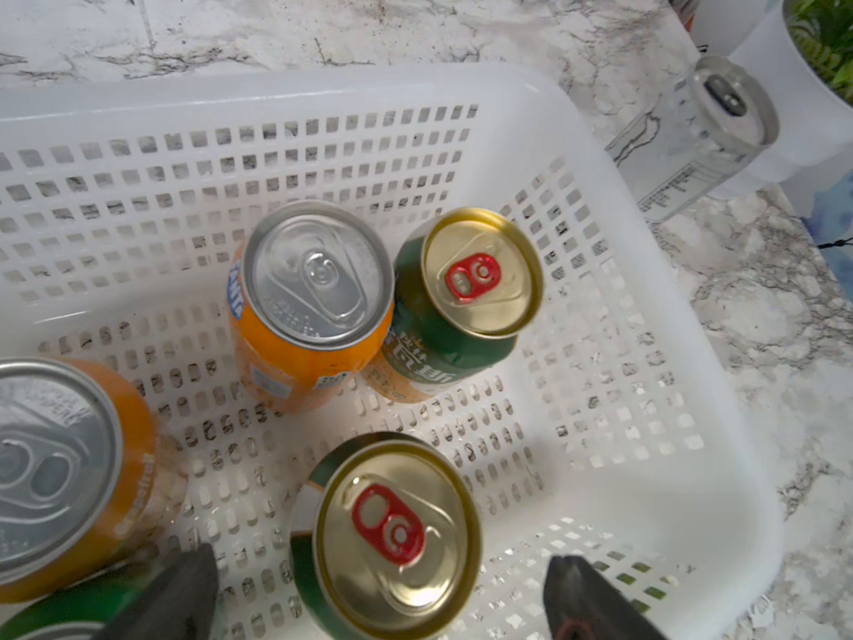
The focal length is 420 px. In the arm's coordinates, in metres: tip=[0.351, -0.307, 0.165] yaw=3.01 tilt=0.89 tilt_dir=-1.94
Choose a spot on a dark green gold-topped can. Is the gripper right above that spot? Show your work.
Dark green gold-topped can: at (383, 516)
Spot straight below the gripper: (349, 560)
Error right in the image ≈ 0.011 m
Error up in the image ≈ 0.010 m
Image right, in the arm's axes = (cos(yaw), sin(yaw)) = (cos(3.01), sin(3.01)) = (-0.991, 0.131)
Image up, in the arm's axes = (-sin(yaw), cos(yaw)) = (-0.131, -0.991)
Move = error right × image right + error up × image up = 0.011 × (-0.991, 0.131) + 0.010 × (-0.131, -0.991) = (-0.012, -0.008) m
Goal = tip + move = (0.351, -0.307) + (-0.012, -0.008) = (0.339, -0.315) m
Length of the move = √((-0.012)² + (-0.008)²) = 0.014 m
Lined up (within 0.02 m)? 0.014 < 0.02, so yes
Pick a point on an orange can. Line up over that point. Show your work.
Orange can: at (308, 276)
Spot straight below the gripper: (349, 560)
Error right in the image ≈ -0.018 m
Error up in the image ≈ 0.083 m
Image right, in the arm's axes = (cos(yaw), sin(yaw)) = (cos(3.01), sin(3.01)) = (-0.991, 0.131)
Image up, in the arm's axes = (-sin(yaw), cos(yaw)) = (-0.131, -0.991)
Move = error right × image right + error up × image up = -0.018 × (-0.991, 0.131) + 0.083 × (-0.131, -0.991) = (0.007, -0.085) m
Goal = tip + move = (0.351, -0.307) + (0.007, -0.085) = (0.358, -0.392) m
Length of the move = √(0.007² + (-0.085)²) = 0.085 m
Lined up to begin with (within 0.02 m)? 0.085 ≥ 0.02, so no
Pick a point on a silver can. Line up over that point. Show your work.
Silver can: at (701, 135)
Spot straight below the gripper: (349, 560)
Error right in the image ≈ 0.159 m
Error up in the image ≈ 0.168 m
Image right, in the arm's axes = (cos(yaw), sin(yaw)) = (cos(3.01), sin(3.01)) = (-0.991, 0.131)
Image up, in the arm's axes = (-sin(yaw), cos(yaw)) = (-0.131, -0.991)
Move = error right × image right + error up × image up = 0.159 × (-0.991, 0.131) + 0.168 × (-0.131, -0.991) = (-0.180, -0.146) m
Goal = tip + move = (0.351, -0.307) + (-0.180, -0.146) = (0.171, -0.453) m
Length of the move = √((-0.180)² + (-0.146)²) = 0.232 m
Lined up to begin with (within 0.02 m)? 0.232 ≥ 0.02, so no
